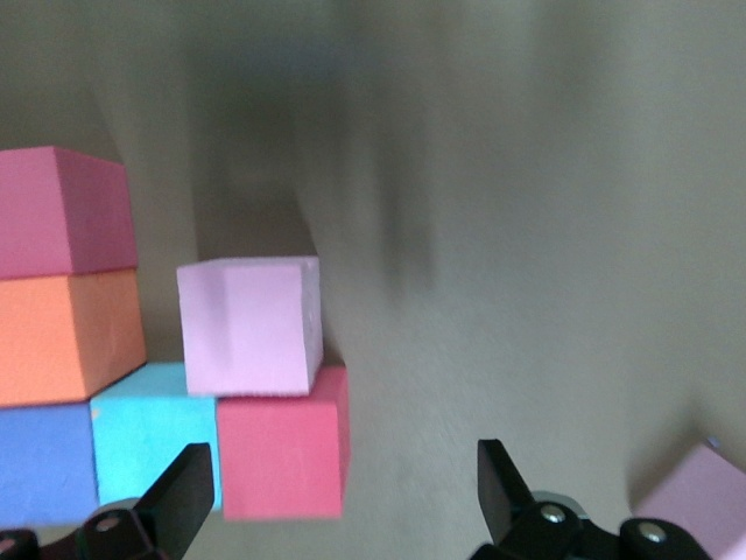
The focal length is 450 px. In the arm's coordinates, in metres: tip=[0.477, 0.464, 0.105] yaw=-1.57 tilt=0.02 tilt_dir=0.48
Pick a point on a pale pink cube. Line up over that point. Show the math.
Pale pink cube: pixel (250, 326)
Going straight down, the gripper lands at: (357, 361)
Gap right in the picture ~ -0.048 m
Gap up in the picture ~ 0.034 m
Picture right, in the arm's axes = (cos(yaw), sin(yaw)) = (cos(-1.57), sin(-1.57)) = (0.001, -1.000)
Picture up, in the arm's axes = (-sin(yaw), cos(yaw)) = (1.000, 0.001)
Move = gap right * picture right + gap up * picture up = -0.048 * (0.001, -1.000) + 0.034 * (1.000, 0.001) = (0.034, 0.048) m
Goal = tip + move = (0.477, 0.464) + (0.034, 0.048) = (0.511, 0.512) m
Length of the move = sqrt(0.034**2 + 0.048**2) = 0.059 m
Already lined up (within 0.02 m)? 0.059 >= 0.02, so no
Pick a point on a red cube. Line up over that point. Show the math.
Red cube: pixel (283, 442)
Going straight down, the gripper lands at: (357, 361)
Gap right in the picture ~ -0.034 m
Gap up in the picture ~ -0.023 m
Picture right, in the arm's axes = (cos(yaw), sin(yaw)) = (cos(-1.57), sin(-1.57)) = (0.001, -1.000)
Picture up, in the arm's axes = (-sin(yaw), cos(yaw)) = (1.000, 0.001)
Move = gap right * picture right + gap up * picture up = -0.034 * (0.001, -1.000) + (-0.023) * (1.000, 0.001) = (-0.023, 0.034) m
Goal = tip + move = (0.477, 0.464) + (-0.023, 0.034) = (0.454, 0.498) m
Length of the move = sqrt((-0.023)**2 + 0.034**2) = 0.041 m
Already lined up (within 0.02 m)? 0.041 >= 0.02, so no
